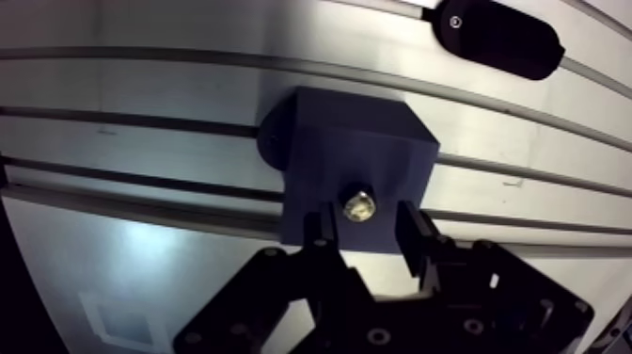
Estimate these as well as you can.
I'd like the distance from the camera to the spot at pixel x=14, y=104. Measure in cm. -> 23 cm
I'd like the distance from the camera to the spot at pixel x=265, y=30. Measure in cm. -> 21 cm
I'd like the distance from the camera to the slotted aluminium desk at x=141, y=93. Measure in cm. -> 23 cm
